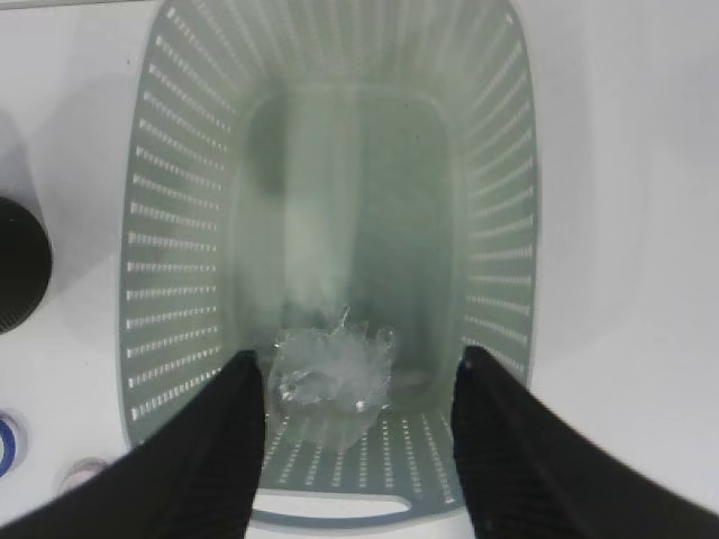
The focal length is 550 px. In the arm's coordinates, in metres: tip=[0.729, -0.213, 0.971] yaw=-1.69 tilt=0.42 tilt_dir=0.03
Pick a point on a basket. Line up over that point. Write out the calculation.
Basket: at (181, 258)
Going straight down, the gripper lands at: (370, 291)
Offset right in the image ~ -0.088 m
Offset up in the image ~ 0.019 m
Image right, in the arm's axes = (cos(yaw), sin(yaw)) = (cos(-1.69), sin(-1.69)) = (-0.119, -0.993)
Image up, in the arm's axes = (-sin(yaw), cos(yaw)) = (0.993, -0.119)
Move = offset right * image right + offset up * image up = -0.088 * (-0.119, -0.993) + 0.019 * (0.993, -0.119) = (0.029, 0.085) m
Target = tip + move = (0.729, -0.213) + (0.029, 0.085) = (0.758, -0.128) m
Distance to move = sqrt(0.029**2 + 0.085**2) = 0.090 m
Lined up to begin with (within 0.02 m)? 0.090 >= 0.02, so no
